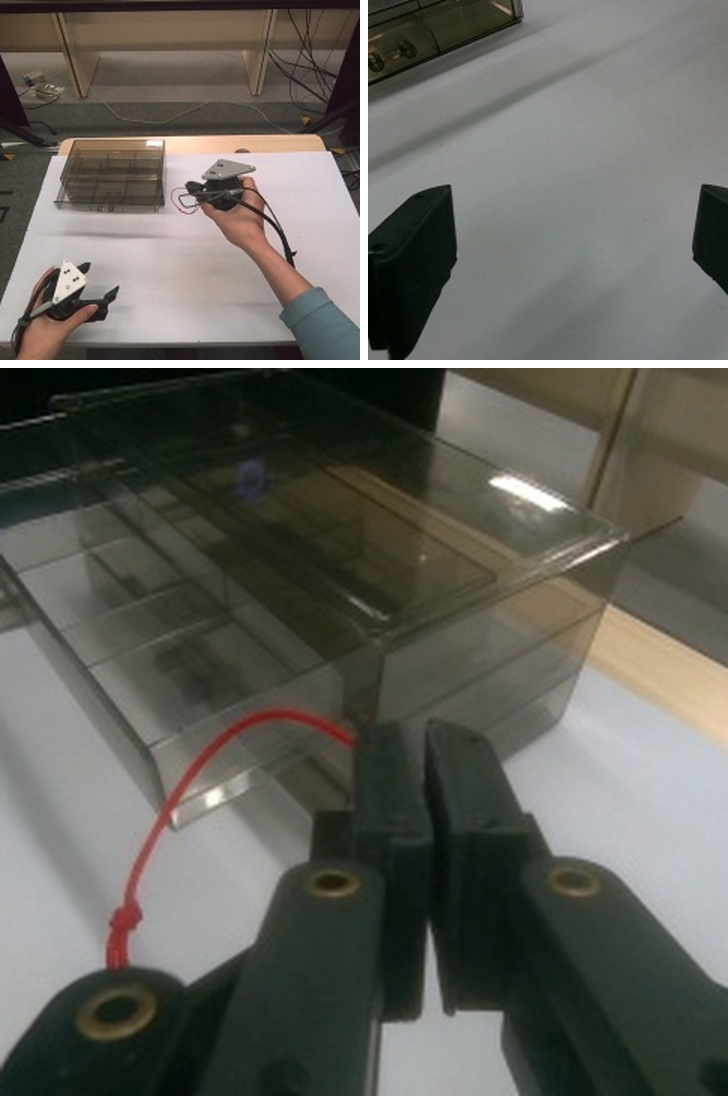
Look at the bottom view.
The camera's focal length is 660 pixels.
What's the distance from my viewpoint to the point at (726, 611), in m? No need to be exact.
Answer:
1.61 m
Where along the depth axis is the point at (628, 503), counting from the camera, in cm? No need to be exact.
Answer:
166 cm
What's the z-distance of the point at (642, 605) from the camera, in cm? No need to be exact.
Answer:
160 cm
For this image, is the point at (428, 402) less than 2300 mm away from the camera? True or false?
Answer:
true
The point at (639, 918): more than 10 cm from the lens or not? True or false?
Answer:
false
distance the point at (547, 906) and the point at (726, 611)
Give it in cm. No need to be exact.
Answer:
179 cm
